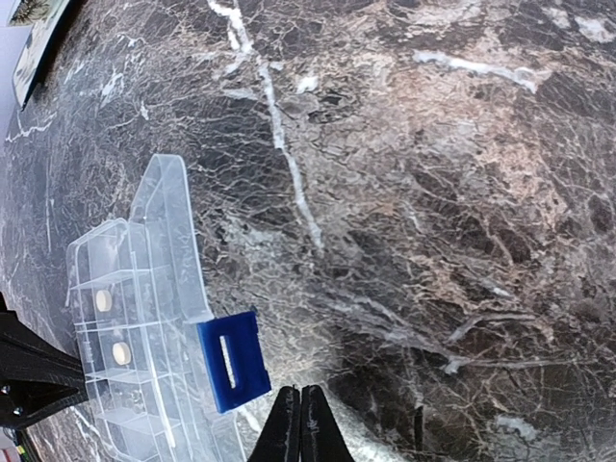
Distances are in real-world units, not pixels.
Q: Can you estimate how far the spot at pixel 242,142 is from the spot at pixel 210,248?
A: about 1.7 inches
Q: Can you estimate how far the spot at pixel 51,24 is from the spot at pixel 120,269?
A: about 16.5 inches
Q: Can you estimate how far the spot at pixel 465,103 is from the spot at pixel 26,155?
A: about 16.6 inches
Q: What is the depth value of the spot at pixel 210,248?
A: about 5.1 inches
